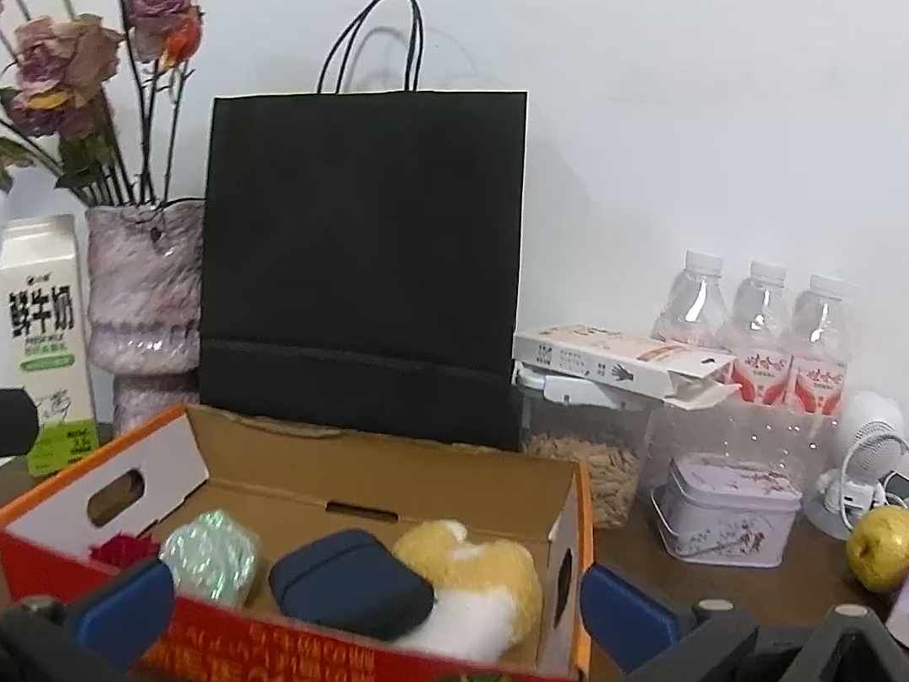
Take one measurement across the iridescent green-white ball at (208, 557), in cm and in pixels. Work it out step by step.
Physical size ≈ 5.8 cm
Endpoints: (172, 531), (252, 589)
Size in pixels = √((252 - 172)² + (589 - 531)²) = 99 px
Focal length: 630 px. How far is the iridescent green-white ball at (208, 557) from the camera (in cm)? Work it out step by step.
Depth = focal length × physical size / size in pixels = 630 × 5.8 / 99 = 36.9 cm
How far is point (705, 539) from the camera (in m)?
0.418
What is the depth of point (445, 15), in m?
0.465
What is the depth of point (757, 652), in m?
0.076
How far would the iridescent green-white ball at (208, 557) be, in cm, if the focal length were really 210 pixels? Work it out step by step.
Depth = focal length × physical size / size in pixels = 210 × 5.8 / 99 = 12.3 cm
